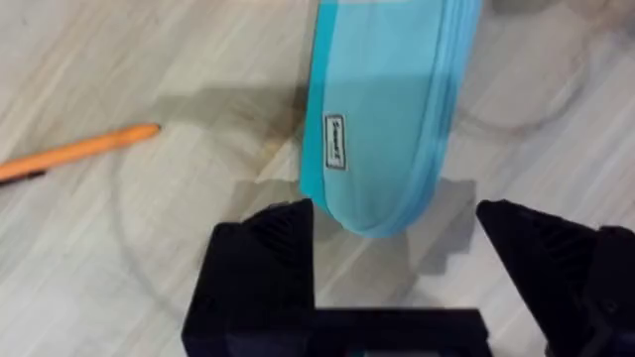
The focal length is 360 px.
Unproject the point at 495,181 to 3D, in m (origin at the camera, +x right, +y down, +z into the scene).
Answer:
(0.140, 0.000, 0.280)

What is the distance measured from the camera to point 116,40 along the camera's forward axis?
24.1cm

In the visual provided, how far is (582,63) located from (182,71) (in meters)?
0.297

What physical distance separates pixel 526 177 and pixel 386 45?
173 mm

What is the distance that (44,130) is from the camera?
0.796ft

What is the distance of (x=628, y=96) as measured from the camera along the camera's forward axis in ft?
0.928

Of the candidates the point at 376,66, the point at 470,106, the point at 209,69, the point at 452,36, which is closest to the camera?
the point at 452,36

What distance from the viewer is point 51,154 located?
0.238 metres

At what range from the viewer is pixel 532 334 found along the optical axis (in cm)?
29.8

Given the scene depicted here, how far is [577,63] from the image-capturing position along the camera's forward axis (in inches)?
10.85

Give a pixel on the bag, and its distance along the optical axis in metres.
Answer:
(382, 119), 0.189 metres

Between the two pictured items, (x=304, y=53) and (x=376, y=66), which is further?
(x=304, y=53)

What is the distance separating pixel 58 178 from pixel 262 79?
0.155 m

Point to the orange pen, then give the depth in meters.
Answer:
(80, 152), 0.240 meters

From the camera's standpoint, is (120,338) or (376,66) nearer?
(376,66)

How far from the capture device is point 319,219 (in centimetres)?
26.8

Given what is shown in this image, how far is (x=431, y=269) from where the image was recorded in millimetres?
282

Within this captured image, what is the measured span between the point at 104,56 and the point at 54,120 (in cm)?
5.5

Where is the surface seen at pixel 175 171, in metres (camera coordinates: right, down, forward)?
(-0.098, -0.008, 0.254)
